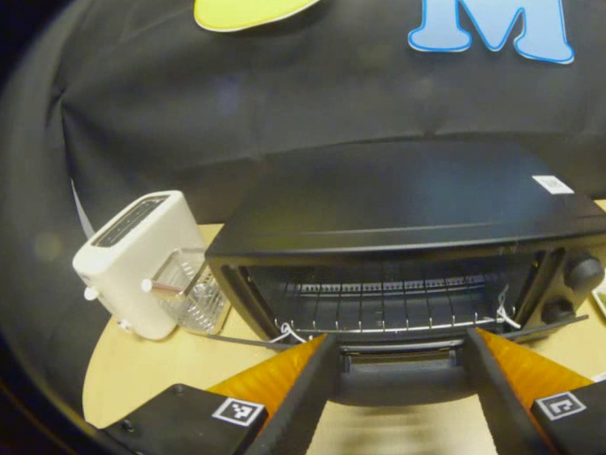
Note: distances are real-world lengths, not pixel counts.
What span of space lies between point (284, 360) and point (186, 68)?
591 mm

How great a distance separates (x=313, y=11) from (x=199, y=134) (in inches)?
13.68

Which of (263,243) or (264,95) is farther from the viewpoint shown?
(264,95)

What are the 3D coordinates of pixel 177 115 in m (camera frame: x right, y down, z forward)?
(-0.288, -0.252, 0.521)

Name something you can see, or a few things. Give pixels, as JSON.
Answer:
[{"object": "wire rack", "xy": [384, 306]}]

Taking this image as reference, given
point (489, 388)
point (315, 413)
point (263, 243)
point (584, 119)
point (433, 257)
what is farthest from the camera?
point (584, 119)

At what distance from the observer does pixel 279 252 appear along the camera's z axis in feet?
0.656

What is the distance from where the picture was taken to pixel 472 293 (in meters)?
0.299

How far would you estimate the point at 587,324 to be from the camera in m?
0.203

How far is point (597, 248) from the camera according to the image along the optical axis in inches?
5.07

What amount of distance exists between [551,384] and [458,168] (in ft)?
0.832

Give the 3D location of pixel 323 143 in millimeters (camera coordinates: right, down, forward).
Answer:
(32, -175, 507)

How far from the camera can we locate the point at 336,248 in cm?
18.7

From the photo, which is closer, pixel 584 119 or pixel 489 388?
pixel 489 388

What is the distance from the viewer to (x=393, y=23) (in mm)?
346

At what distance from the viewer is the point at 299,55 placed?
0.415 m

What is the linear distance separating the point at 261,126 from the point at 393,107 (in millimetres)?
249

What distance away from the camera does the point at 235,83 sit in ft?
1.525
